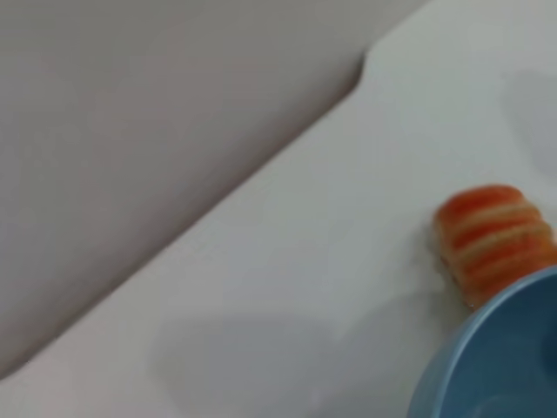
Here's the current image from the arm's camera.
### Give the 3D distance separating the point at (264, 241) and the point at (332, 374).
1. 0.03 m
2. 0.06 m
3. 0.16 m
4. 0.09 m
4

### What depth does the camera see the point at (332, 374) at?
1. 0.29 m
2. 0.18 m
1

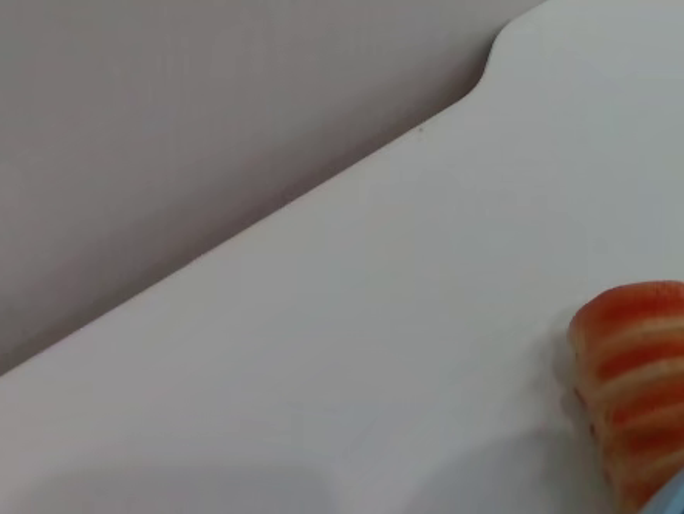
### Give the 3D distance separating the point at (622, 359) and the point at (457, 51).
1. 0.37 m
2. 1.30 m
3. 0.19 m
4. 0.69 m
3

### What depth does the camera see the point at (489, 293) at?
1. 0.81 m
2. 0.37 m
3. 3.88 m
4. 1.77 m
2

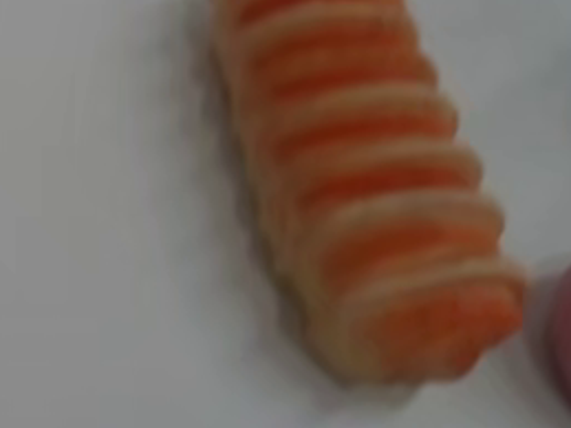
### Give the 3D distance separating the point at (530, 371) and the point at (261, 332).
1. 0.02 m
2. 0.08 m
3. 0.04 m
2

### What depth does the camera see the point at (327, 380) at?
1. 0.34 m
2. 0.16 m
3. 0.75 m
1

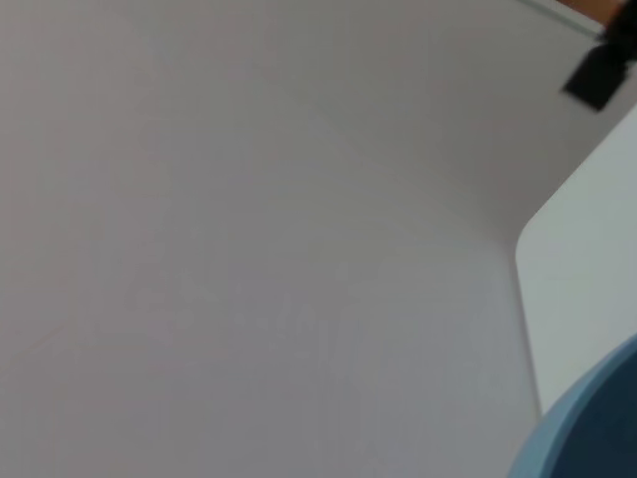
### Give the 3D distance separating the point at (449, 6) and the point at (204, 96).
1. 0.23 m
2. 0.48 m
2

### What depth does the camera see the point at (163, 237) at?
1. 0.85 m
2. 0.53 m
2

